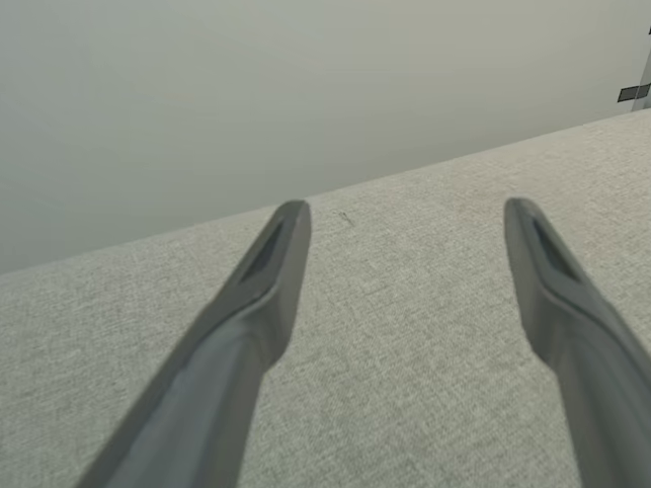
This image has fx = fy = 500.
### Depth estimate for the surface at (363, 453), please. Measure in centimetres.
It's roughly 14.7 centimetres from the lens.

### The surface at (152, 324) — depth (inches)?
7.8 inches or so.

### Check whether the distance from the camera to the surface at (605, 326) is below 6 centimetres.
no

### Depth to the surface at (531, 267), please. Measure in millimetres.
86 millimetres.

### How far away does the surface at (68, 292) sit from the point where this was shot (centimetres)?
I'd say 22.1 centimetres.

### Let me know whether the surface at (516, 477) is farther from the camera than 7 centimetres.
yes

